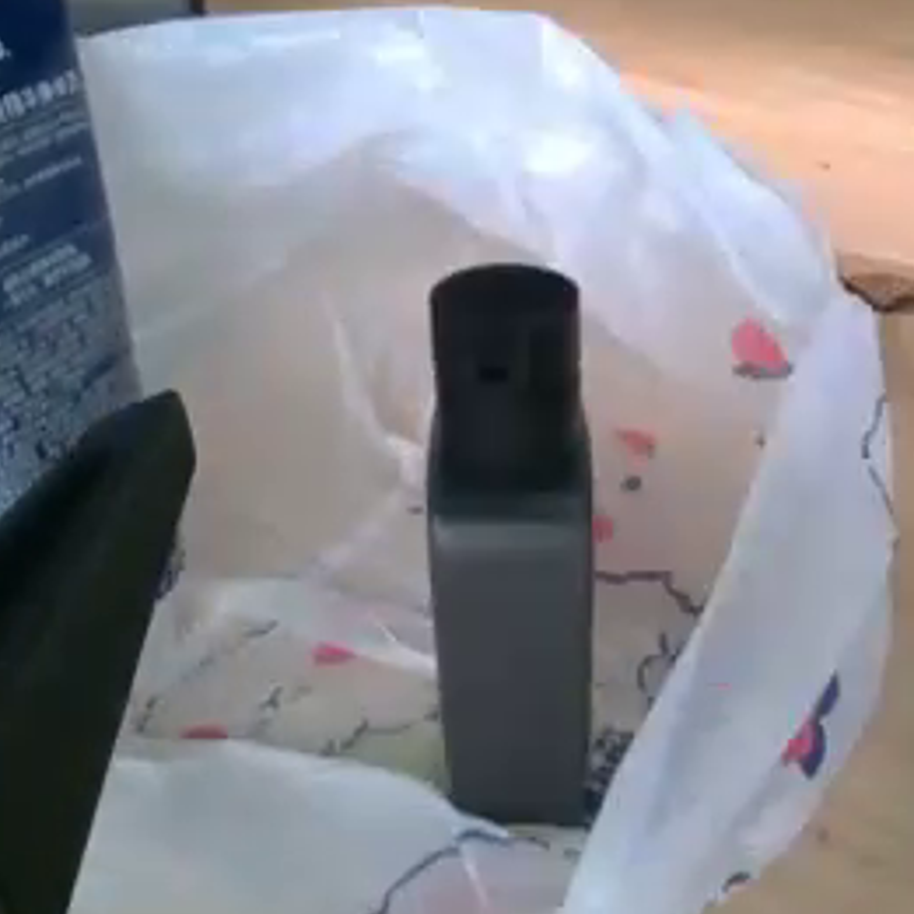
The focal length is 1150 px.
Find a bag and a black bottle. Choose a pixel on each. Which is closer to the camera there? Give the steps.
Bag: pixel (348, 152), depth ≈ 35.8 cm
Black bottle: pixel (513, 471), depth ≈ 25.4 cm
Depths: 25.4 < 35.8
Answer: black bottle
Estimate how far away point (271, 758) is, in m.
0.315
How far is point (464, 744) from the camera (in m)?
0.282
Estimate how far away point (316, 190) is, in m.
0.366
